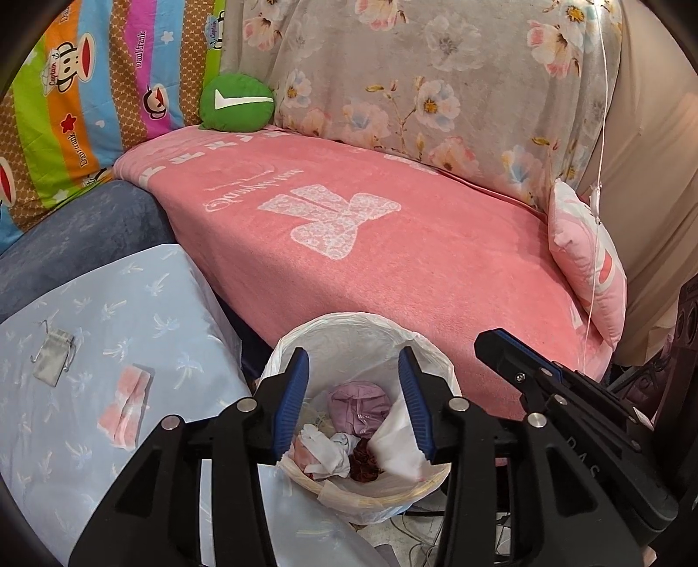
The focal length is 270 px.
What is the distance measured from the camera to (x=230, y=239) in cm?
44.0

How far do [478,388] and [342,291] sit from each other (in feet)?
0.802

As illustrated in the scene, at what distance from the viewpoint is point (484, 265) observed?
1.534 feet

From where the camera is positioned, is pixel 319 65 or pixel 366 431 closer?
pixel 366 431

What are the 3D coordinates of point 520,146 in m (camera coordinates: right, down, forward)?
(0.514, -0.432, 0.637)

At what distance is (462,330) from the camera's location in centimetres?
34.6

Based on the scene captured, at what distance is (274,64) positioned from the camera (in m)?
0.828

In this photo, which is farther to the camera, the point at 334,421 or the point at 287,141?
the point at 287,141

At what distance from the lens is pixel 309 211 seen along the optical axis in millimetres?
496

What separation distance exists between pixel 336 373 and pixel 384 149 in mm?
810

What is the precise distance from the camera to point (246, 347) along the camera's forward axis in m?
0.567

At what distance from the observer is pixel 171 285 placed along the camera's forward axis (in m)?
0.357

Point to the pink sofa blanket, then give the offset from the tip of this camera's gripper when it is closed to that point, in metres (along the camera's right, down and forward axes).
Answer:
(371,227), offset (0.031, -0.143, 0.364)

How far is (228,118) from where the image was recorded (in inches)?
34.91

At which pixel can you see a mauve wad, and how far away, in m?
(358,404), 0.423 m

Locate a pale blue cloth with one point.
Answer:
(109,314)

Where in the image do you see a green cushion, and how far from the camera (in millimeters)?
[236, 103], 866 millimeters

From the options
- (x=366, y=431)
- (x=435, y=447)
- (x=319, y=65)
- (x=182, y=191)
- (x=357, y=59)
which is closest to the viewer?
(x=435, y=447)

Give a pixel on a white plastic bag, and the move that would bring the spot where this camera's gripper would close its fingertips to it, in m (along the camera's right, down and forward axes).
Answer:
[349,332], offset (-0.007, 0.031, 0.242)

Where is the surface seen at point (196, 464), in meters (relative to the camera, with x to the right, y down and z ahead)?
(-0.053, 0.060, 0.063)

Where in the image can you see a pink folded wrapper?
(127, 408)

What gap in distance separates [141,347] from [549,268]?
2.607 feet

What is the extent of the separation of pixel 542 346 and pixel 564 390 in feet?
1.051
